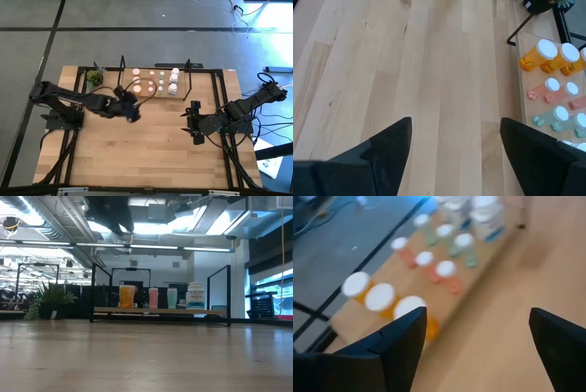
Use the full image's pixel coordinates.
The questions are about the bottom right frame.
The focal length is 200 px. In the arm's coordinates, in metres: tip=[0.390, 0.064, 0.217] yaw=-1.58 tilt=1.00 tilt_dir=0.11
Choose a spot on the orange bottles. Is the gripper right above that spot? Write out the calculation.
Orange bottles: pixel (380, 297)
Spot straight below the gripper: (496, 387)
Gap right in the picture ≈ -0.150 m
Gap up in the picture ≈ 0.103 m
Picture right, in the arm's axes = (cos(yaw), sin(yaw)) = (cos(-1.58), sin(-1.58)) = (-0.009, -1.000)
Picture up, in the arm's axes = (-sin(yaw), cos(yaw)) = (1.000, -0.009)
Move = gap right × picture right + gap up × picture up = -0.150 × (-0.009, -1.000) + 0.103 × (1.000, -0.009) = (0.104, 0.149) m
New position = tip + move = (0.390, 0.064) + (0.104, 0.149) = (0.494, 0.213) m
Distance to move = √(0.104² + 0.149²) = 0.182 m
Lined up (within 0.02 m)? 0.182 ≥ 0.02, so no
